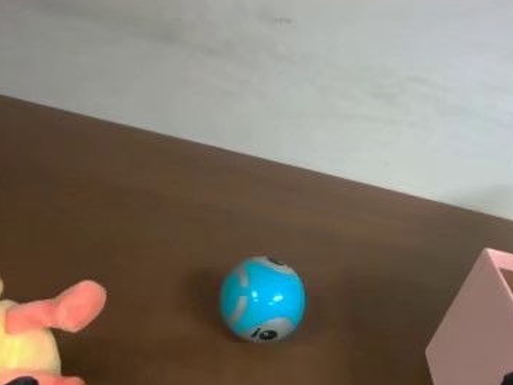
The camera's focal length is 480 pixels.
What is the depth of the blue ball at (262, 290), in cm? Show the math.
Actual span ≈ 5.7 cm
Endpoints: (262, 257), (262, 341)
Apparent span = 341 − 257 = 84 px
Depth = focal length × actual span ÷ apparent span = 480 × 5.7 ÷ 84 = 32.6 cm
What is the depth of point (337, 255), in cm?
46.5
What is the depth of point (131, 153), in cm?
54.1
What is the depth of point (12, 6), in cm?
54.2
